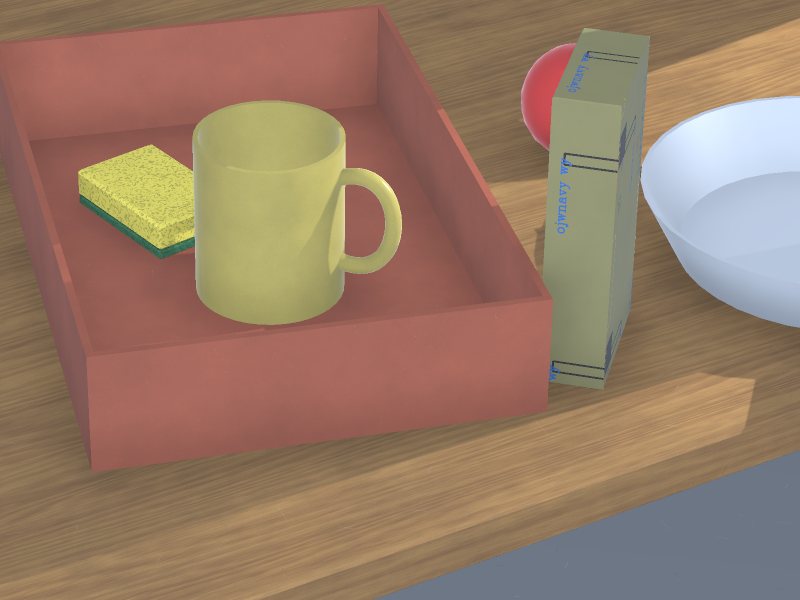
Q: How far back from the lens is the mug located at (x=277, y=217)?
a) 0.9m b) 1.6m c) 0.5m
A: b)
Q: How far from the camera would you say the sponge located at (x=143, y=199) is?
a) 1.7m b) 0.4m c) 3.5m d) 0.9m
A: a)
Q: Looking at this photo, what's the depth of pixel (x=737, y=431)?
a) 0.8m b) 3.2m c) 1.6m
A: c)
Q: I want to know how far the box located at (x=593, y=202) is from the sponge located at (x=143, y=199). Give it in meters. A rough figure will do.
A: 0.3m.
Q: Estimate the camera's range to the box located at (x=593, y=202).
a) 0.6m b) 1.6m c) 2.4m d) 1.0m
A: b)
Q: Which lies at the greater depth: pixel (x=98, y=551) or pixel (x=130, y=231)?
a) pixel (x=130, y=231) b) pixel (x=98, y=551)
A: a)
